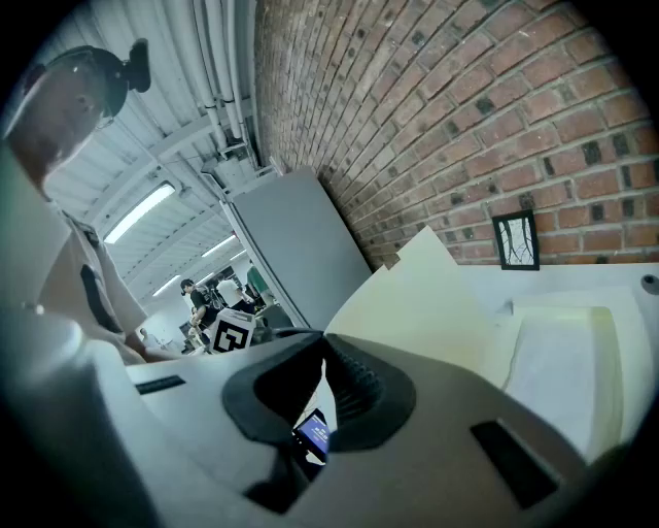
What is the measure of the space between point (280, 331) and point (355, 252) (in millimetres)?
717

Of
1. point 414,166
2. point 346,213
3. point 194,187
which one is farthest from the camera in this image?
point 194,187

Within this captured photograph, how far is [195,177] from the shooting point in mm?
1754

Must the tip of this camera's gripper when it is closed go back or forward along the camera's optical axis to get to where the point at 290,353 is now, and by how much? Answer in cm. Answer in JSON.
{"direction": "back", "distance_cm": 3.2}

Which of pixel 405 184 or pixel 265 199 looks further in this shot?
pixel 265 199

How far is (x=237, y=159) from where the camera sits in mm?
1668

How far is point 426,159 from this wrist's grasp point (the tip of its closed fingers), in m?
0.540

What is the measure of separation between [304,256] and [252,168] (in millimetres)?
2056

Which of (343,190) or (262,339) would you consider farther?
(343,190)

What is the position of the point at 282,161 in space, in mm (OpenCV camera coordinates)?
(-447, -965, 1353)

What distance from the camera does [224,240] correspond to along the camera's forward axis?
371.3 cm

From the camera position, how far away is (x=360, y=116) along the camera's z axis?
17.81 inches

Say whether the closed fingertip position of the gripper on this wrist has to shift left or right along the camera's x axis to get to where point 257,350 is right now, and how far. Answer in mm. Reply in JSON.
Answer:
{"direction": "left", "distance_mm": 32}

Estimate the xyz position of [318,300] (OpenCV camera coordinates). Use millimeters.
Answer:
(-52, 228, 844)

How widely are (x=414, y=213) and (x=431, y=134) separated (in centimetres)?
28.5

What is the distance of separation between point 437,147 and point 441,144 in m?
0.016

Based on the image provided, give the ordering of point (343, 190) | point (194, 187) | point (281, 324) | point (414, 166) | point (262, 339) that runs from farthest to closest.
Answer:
point (194, 187) → point (281, 324) → point (343, 190) → point (414, 166) → point (262, 339)

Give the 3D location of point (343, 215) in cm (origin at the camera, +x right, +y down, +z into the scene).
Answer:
(10.1, -29.4, 100.5)

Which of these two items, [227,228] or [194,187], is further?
[227,228]

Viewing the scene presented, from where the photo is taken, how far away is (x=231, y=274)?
3.813 m

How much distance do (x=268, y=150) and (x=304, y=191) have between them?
123.7 centimetres

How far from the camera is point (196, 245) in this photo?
3.490 m

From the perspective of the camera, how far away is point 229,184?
6.751 ft

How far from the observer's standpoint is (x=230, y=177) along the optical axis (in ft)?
6.321

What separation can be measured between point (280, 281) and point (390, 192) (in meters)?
0.667

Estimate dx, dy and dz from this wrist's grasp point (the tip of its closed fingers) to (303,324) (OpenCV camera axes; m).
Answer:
(-0.130, 0.304, 0.707)

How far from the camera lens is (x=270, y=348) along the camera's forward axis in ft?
0.259
